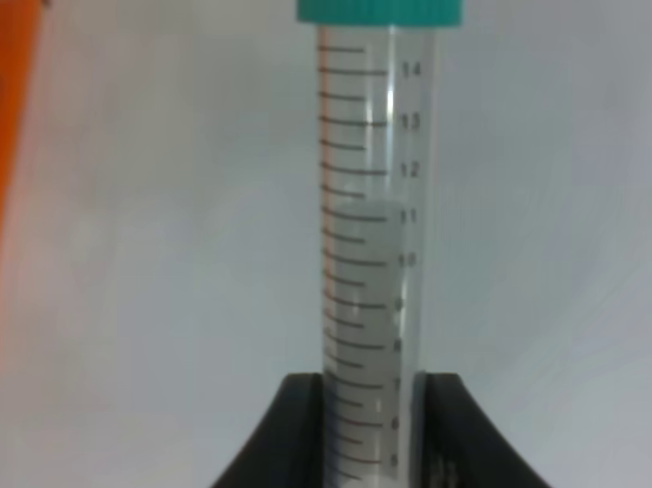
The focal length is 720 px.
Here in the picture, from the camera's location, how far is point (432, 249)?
0.307 meters

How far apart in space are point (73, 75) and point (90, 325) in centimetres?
10.6

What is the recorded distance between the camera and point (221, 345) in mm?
313

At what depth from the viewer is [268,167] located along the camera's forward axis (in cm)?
30.6

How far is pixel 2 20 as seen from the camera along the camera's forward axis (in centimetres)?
27.2

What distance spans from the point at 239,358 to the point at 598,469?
0.535 feet

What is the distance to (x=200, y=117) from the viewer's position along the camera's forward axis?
1.001 feet

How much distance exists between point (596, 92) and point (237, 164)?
15.4 centimetres

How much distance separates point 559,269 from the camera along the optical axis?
307mm

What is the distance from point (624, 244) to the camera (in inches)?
12.03

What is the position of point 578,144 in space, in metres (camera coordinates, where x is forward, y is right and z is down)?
(0.303, 0.106, -0.042)

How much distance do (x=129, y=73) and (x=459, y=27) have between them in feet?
0.455

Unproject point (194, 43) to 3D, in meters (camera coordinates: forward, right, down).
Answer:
(0.302, -0.054, -0.083)

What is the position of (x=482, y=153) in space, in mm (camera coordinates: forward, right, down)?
(304, 66, -39)

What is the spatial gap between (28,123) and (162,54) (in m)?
0.063

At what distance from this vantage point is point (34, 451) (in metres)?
0.318

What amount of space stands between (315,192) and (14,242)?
129 mm

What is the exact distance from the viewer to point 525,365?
31.1 cm
